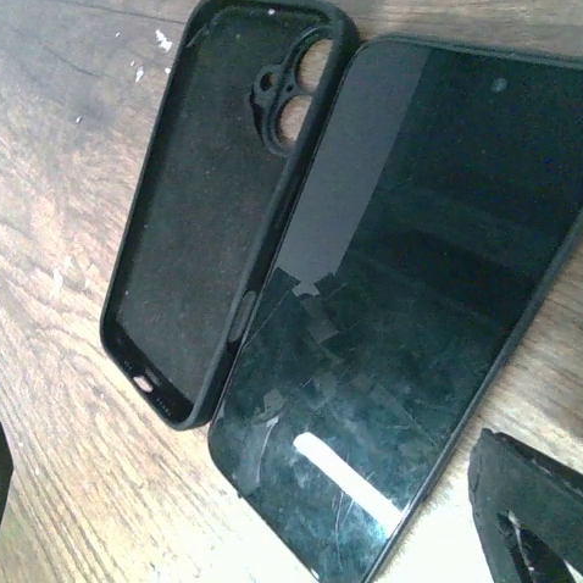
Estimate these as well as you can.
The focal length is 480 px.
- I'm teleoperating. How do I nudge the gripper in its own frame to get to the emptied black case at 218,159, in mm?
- Left: 10 mm, then up: 41 mm, then forward: 108 mm.
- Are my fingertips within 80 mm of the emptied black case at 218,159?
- No.
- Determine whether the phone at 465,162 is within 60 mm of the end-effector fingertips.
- No.
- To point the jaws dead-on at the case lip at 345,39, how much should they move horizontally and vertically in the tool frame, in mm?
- Right: 28 mm, then up: 79 mm.
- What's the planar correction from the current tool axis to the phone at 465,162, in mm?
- Right: 51 mm, then up: 52 mm.
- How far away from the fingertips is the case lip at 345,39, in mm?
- 116 mm.
